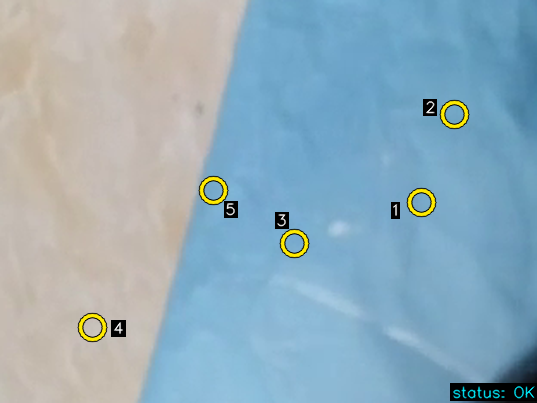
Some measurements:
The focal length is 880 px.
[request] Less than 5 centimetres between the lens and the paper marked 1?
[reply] no
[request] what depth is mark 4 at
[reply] 20.4 centimetres
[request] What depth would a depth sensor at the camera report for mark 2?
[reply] 9.9 centimetres
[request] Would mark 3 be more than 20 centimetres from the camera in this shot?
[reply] no
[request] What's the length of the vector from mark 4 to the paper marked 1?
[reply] 12.2 centimetres
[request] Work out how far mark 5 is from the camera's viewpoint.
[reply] 12.7 centimetres
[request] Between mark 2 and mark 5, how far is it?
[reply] 4.1 centimetres
